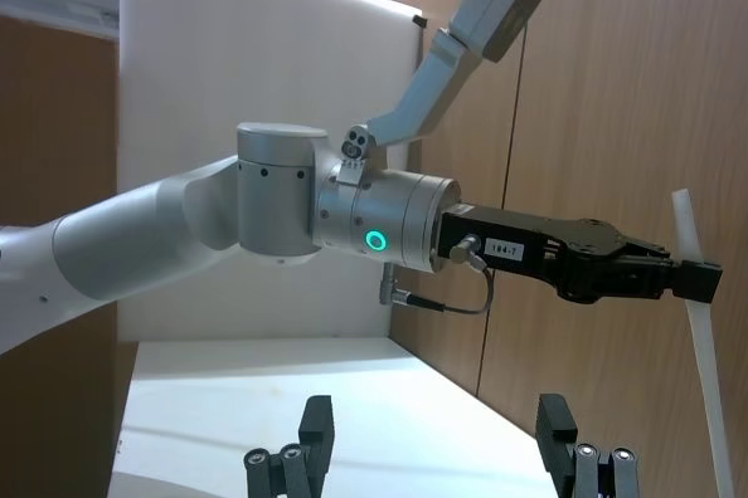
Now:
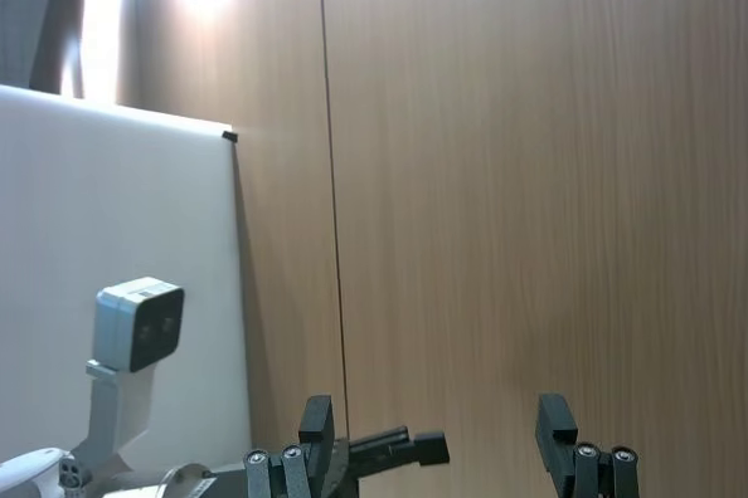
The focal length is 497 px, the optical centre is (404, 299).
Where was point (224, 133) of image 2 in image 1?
[415, 18]
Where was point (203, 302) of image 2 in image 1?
hidden
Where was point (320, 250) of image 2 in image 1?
[493, 138]
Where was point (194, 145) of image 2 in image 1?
[386, 25]
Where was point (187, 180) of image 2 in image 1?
[373, 60]
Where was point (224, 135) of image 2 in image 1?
[415, 19]
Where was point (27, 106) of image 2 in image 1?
out of view
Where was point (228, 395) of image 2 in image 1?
[376, 274]
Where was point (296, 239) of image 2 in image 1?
[470, 126]
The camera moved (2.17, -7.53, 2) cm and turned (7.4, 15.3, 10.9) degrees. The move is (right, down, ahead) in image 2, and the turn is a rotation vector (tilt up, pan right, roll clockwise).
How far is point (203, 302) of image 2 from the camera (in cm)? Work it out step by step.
Same point in image 1: hidden, so can't triangulate
Depth by eye ≈ 99.1 cm
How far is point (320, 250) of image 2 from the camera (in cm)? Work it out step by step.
Same point in image 1: (493, 138)
Lens distortion: small
With the camera's turn undone = (493, 138) rotated by (-7.4, -15.3, -10.9) degrees = (334, 206)
Parallax in y = 206 - 250 = -44 px
Pixels from centre = 206 - 299 = -93 px
Depth = (focal length × move down - pixels from centre × move ahead) / parallax = (497 × (-7.53) - (-93) × 2) / (-44) = (-3742.41 - (-186)) / (-44) = -3556.41 / (-44) = 80.8 cm
